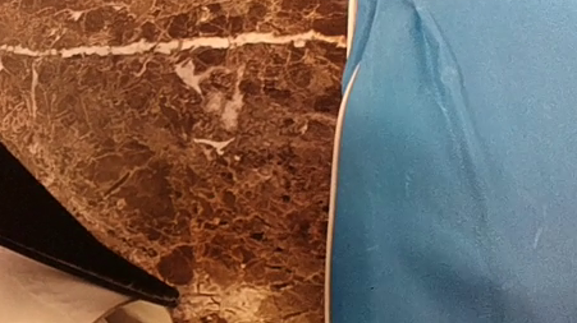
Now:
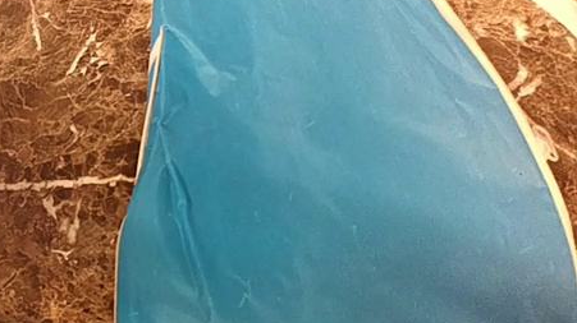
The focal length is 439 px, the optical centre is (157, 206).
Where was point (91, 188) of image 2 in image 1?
[262, 49]
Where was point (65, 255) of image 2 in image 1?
[219, 148]
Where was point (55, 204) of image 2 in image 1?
[198, 72]
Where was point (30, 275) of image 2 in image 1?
[153, 176]
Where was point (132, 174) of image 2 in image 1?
[334, 31]
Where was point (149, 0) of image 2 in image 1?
out of view
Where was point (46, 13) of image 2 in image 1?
out of view
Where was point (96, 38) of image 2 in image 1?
out of view
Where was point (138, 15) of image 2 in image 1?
out of view
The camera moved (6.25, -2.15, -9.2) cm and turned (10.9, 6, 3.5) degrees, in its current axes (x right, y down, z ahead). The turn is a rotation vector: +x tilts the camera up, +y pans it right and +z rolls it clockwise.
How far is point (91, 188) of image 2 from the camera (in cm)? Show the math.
Same point in image 1: (262, 49)
Lens distortion: too large to triangulate
Depth by eye ≈ 27.2 cm
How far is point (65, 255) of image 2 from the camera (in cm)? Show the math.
Same point in image 1: (219, 148)
Lens distortion: small
With the camera's turn undone = (219, 148) rotated by (-10.9, -6, -3.5) degrees = (171, 230)
Shift in x = 171 - 65 = 106 px
Pixels from centre = 171 - 157 = 14 px
Depth = (focal length * move right - pixels from centre * move ahead) / shift = (439 * 6.25 - 14 * (-9.2)) / 106 = (2743.75 - (-128.8)) / 106 = 2872.55 / 106 = 27.1 cm
